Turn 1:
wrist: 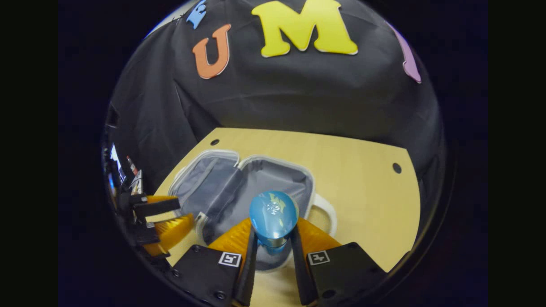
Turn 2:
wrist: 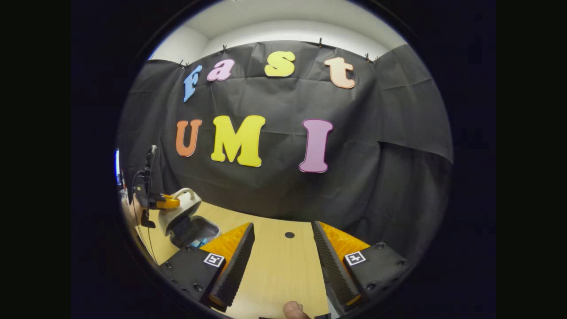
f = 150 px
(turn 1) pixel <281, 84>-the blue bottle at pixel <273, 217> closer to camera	The blue bottle at pixel <273, 217>.
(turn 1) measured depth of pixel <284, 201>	9.9cm.
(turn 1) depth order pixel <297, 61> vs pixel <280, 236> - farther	Pixel <297, 61>.
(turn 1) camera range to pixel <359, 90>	44.7cm.
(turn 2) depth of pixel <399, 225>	55.7cm.
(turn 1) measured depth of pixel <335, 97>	50.3cm.
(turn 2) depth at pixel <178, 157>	87.7cm.
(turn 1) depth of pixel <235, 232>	9.9cm.
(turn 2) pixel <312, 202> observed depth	81.9cm.
